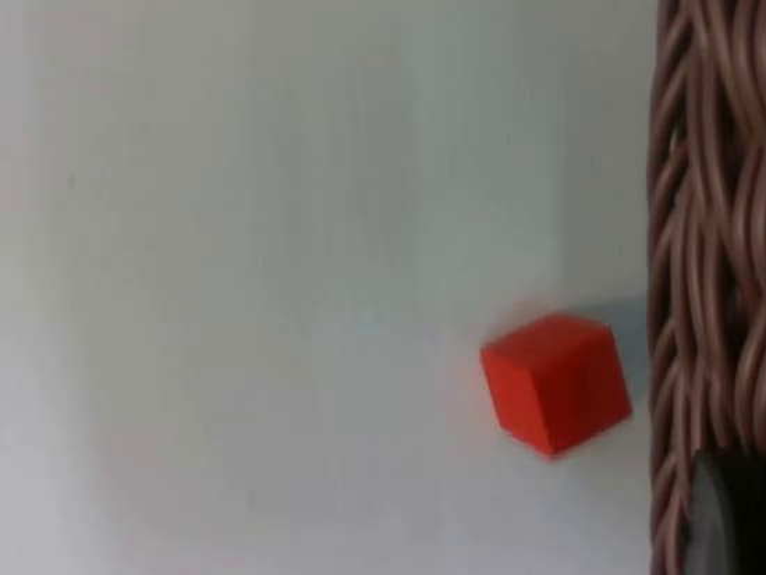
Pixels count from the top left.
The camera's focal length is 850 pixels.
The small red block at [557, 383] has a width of 3.9 cm.
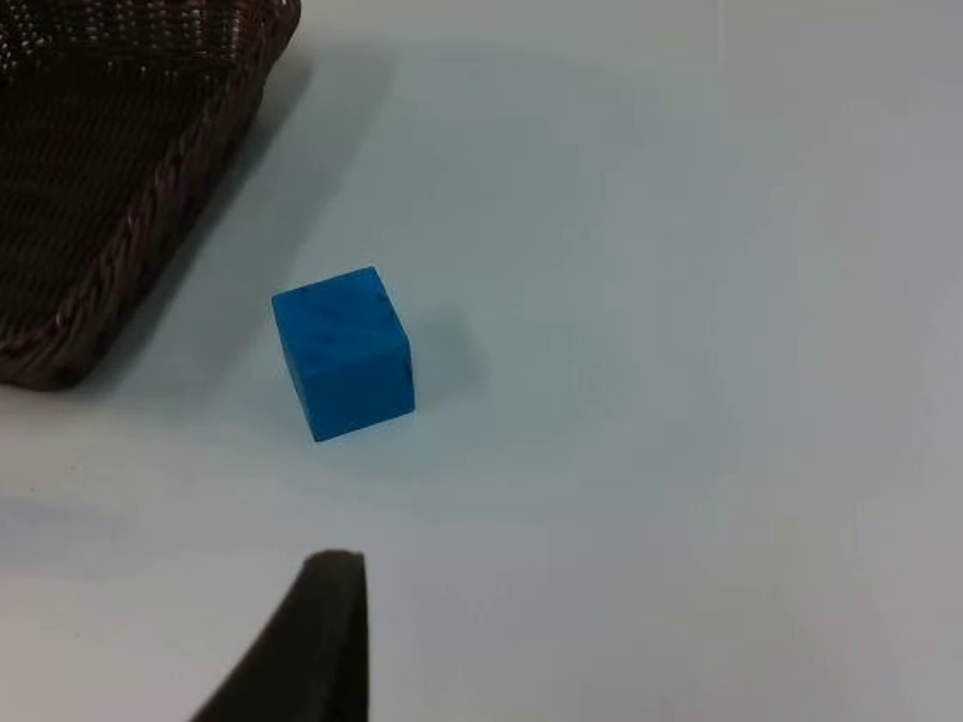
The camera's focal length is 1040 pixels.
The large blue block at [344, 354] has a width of 5.2 cm.
